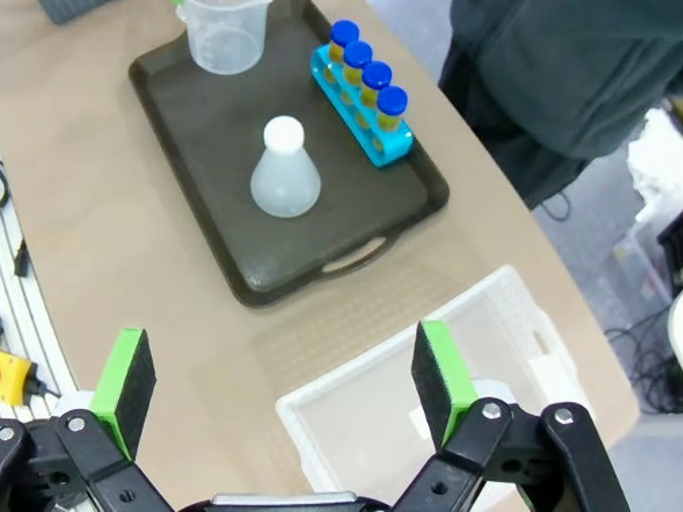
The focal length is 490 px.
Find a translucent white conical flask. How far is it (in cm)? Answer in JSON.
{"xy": [285, 180], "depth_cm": 52.8}
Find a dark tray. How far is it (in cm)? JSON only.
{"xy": [208, 118], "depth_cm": 64.5}
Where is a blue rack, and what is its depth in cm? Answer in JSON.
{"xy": [385, 146], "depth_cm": 56.2}
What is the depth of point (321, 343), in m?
0.537
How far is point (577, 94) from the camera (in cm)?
53.3
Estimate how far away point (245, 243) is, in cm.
57.9
